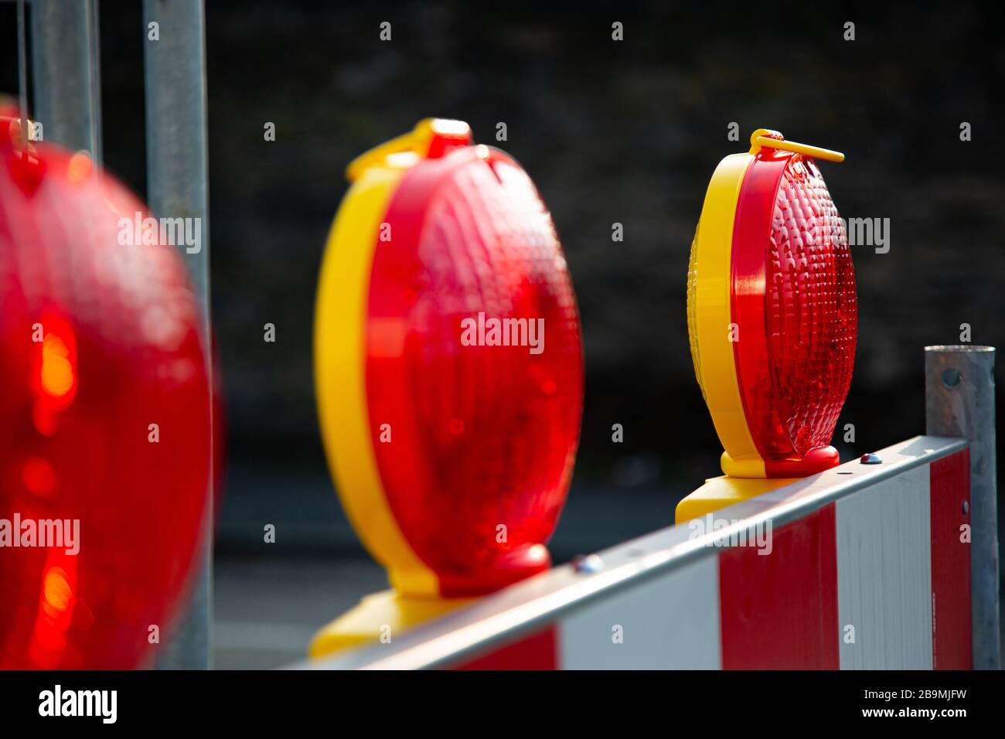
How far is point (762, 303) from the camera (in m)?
3.787
